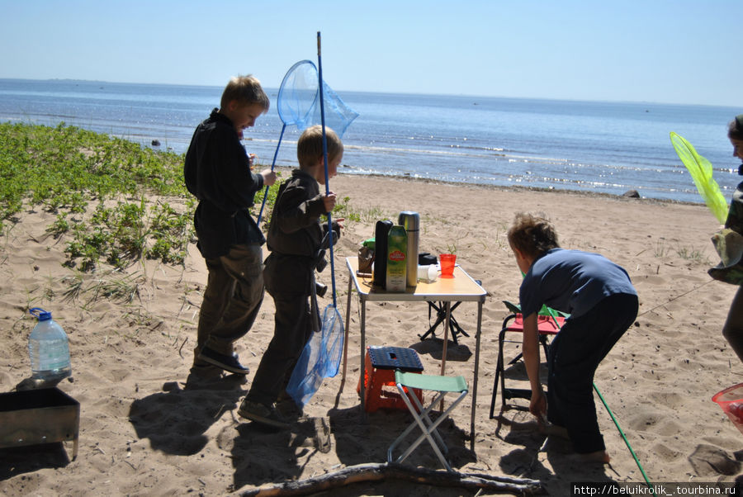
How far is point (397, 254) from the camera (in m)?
3.152
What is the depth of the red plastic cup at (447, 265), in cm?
364.8
